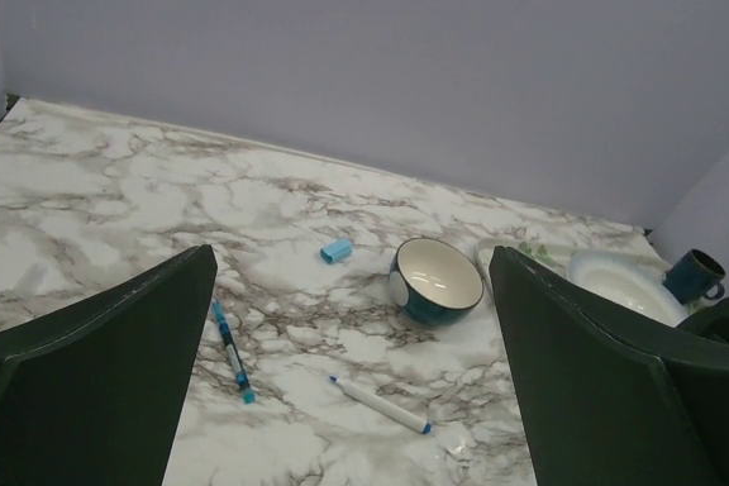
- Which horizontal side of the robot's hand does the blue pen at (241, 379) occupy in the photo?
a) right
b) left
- b) left
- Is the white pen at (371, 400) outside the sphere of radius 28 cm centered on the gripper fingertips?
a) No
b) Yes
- b) Yes
